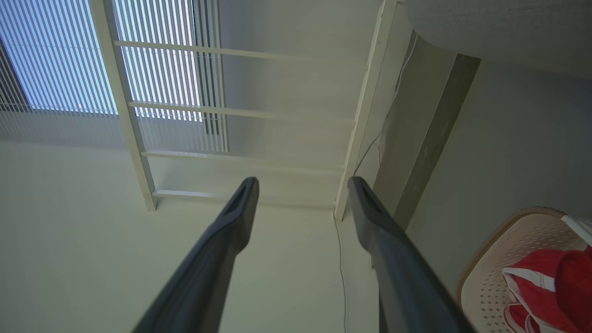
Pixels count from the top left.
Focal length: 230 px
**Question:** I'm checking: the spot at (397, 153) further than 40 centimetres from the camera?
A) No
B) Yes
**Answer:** B

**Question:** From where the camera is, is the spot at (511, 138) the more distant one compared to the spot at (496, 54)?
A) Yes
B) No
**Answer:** A

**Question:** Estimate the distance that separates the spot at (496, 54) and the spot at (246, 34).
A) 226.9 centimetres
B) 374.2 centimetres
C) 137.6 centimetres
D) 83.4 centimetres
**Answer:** D

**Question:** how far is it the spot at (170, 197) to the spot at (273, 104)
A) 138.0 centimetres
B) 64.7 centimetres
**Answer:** B

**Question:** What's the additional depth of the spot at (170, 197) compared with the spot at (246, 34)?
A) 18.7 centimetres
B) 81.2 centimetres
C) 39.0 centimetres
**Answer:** A

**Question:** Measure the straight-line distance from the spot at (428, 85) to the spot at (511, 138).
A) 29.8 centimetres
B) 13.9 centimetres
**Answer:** A

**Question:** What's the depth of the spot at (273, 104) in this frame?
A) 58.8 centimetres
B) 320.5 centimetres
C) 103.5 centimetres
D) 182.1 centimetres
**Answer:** C

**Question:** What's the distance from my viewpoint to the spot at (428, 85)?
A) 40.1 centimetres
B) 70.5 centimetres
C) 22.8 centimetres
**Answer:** B

